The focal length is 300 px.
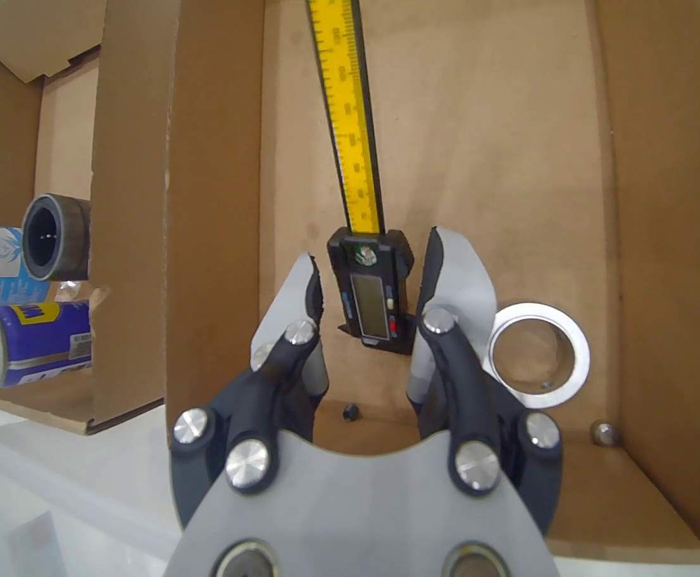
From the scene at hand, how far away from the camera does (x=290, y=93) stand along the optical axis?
0.187m

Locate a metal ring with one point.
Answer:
(536, 310)

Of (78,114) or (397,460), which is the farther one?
(78,114)

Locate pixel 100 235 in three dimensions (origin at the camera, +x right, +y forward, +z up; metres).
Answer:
(-0.139, 0.169, 0.029)

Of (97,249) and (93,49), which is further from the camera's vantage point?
(93,49)

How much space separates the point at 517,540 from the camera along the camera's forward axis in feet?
0.163

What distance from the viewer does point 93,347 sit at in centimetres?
16.8

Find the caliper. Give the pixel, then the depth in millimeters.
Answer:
[344,97], 84 millimeters

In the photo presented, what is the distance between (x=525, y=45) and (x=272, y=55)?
15.8 centimetres

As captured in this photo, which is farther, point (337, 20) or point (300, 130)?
point (300, 130)

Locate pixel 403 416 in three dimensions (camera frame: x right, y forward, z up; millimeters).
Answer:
(30, 174, -71)

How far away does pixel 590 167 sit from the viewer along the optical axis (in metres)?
0.133

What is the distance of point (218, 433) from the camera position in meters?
0.075

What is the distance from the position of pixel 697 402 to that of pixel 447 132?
15.5 cm

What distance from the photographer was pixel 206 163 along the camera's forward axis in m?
0.162

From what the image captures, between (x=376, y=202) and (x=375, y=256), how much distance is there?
0.020 meters

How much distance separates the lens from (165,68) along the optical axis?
20.3 centimetres

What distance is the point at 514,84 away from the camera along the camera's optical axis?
0.142 metres

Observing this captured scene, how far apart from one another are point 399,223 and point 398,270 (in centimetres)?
6.2
